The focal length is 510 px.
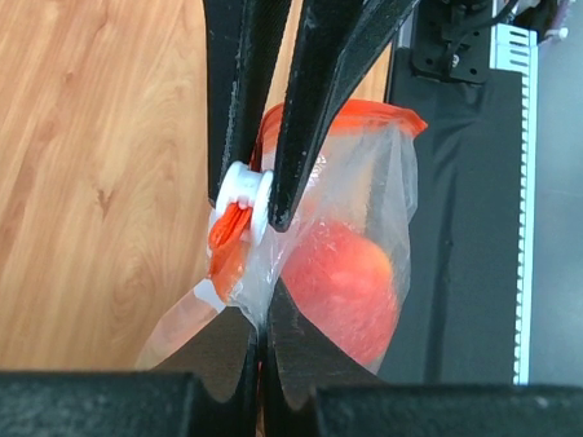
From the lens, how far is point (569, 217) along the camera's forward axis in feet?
1.413

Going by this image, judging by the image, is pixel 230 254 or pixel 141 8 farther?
pixel 141 8

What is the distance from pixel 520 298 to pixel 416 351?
0.097 m

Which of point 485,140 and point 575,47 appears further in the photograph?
point 575,47

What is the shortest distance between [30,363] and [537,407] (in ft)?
1.242

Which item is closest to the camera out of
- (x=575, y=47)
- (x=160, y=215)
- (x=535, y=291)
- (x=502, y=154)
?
(x=160, y=215)

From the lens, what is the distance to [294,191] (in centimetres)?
10.0

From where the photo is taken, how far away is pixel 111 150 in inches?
15.39

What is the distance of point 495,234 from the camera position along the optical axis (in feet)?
1.364

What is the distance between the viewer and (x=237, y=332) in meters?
0.097

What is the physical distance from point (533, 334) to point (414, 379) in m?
0.104

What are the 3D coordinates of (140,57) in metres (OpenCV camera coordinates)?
(-0.127, -0.135, 0.416)

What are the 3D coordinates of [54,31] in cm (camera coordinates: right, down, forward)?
(-19.9, -15.7, 41.0)

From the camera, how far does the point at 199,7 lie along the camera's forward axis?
437 mm

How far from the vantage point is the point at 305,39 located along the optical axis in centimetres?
8.2

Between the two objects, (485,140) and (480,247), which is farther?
(485,140)

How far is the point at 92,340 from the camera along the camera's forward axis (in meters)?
0.352

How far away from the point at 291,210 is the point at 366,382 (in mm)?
42

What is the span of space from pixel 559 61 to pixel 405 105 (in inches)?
6.31

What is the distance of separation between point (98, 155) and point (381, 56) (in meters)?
0.257

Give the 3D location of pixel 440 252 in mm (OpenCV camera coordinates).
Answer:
(117, 27, 405)

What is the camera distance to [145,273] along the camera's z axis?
0.371 meters

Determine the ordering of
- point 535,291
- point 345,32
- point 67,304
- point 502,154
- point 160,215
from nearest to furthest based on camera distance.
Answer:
point 345,32
point 67,304
point 160,215
point 535,291
point 502,154
